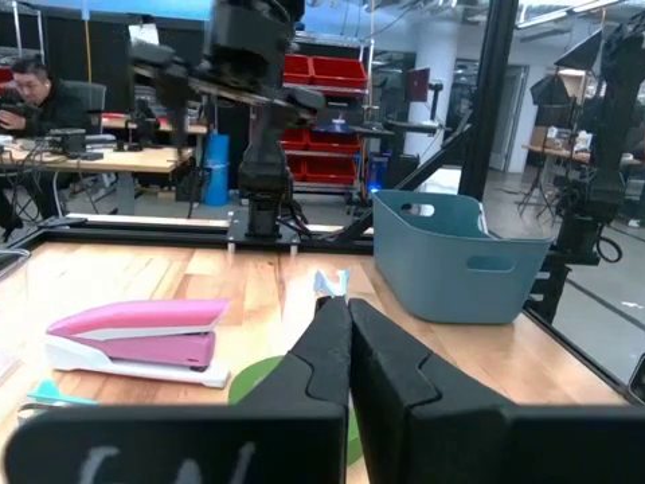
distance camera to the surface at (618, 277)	3.359 metres.
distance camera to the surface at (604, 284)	3.208 metres.
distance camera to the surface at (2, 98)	2.443 metres.
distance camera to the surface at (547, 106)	4.712 metres.
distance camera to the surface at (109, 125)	3.407 metres.
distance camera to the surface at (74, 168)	1.896 metres.
